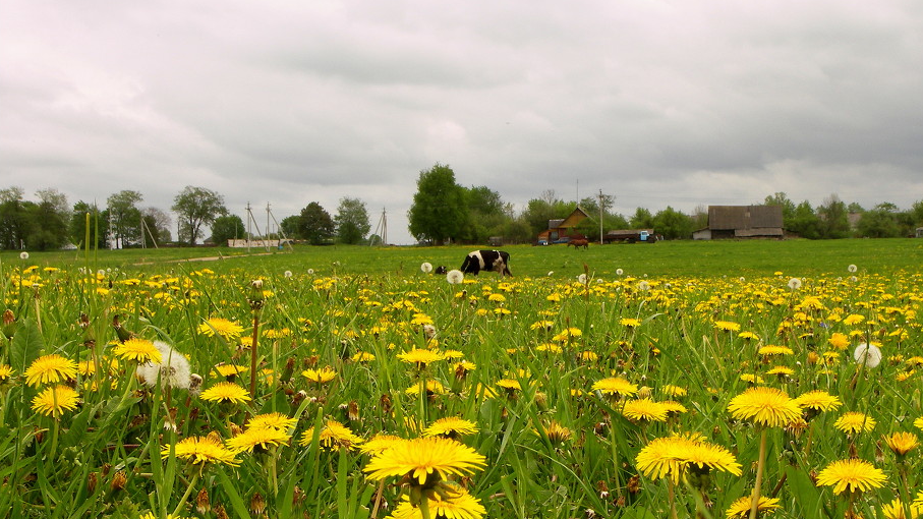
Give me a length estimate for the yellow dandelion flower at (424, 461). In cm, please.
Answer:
4.9 centimetres
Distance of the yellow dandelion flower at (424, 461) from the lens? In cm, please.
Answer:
31.9 centimetres
